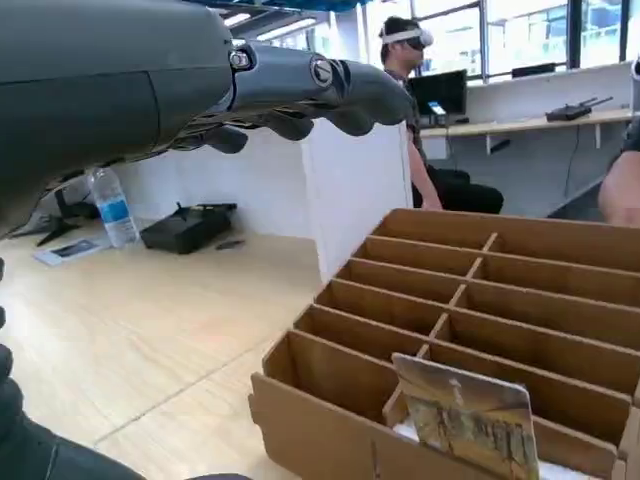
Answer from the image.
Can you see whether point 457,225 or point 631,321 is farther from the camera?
Point 457,225

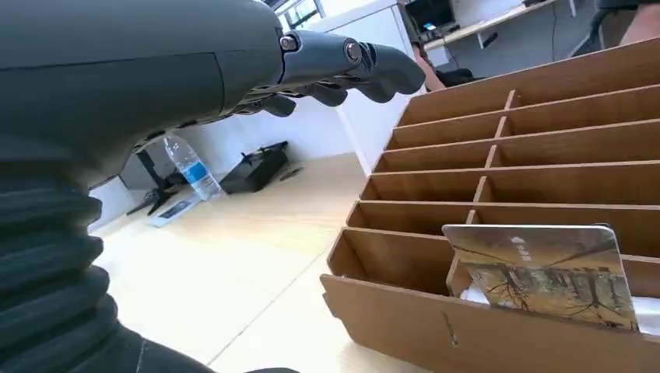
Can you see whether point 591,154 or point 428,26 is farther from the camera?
Point 428,26

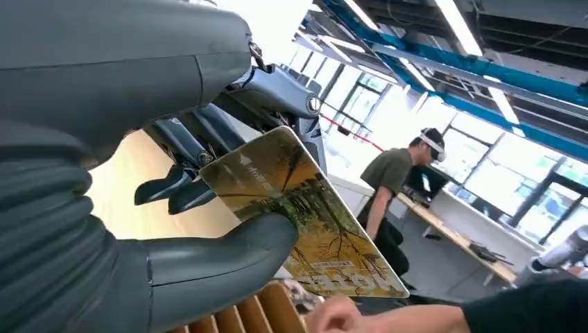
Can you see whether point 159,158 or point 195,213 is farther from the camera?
Point 159,158

